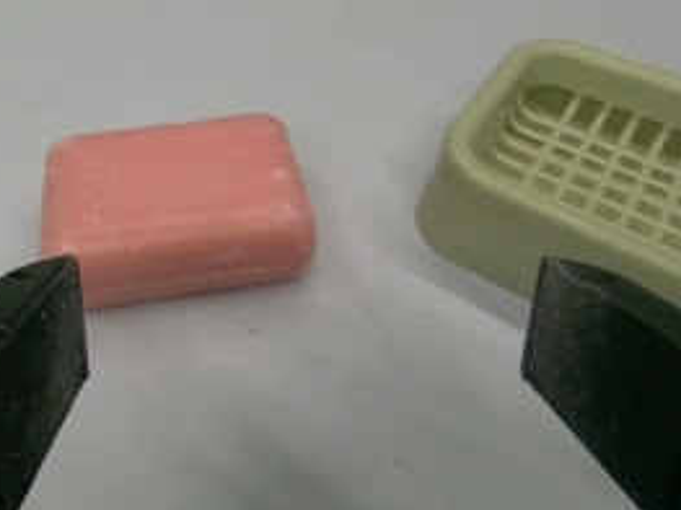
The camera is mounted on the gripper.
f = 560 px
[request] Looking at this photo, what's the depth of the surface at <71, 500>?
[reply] approx. 0.130m
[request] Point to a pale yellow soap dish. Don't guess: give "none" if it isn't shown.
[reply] <656, 177>
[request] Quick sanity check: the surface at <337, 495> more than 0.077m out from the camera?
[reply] yes
